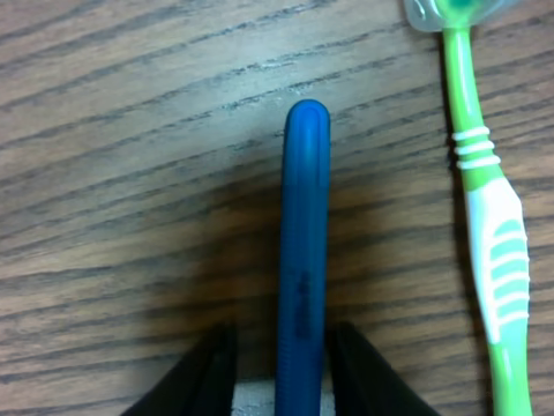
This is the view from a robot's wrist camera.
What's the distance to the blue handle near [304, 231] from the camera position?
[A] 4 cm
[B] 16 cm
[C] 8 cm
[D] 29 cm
[C] 8 cm
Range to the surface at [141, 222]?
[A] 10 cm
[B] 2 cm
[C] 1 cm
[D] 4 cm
[A] 10 cm
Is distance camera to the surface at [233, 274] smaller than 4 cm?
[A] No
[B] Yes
[A] No
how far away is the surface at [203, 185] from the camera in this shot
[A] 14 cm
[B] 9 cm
[B] 9 cm
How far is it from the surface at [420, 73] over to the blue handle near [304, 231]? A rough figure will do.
5 cm.
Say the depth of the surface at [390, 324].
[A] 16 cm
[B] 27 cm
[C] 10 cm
[C] 10 cm
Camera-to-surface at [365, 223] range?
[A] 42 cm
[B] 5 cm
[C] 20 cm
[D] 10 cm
[D] 10 cm
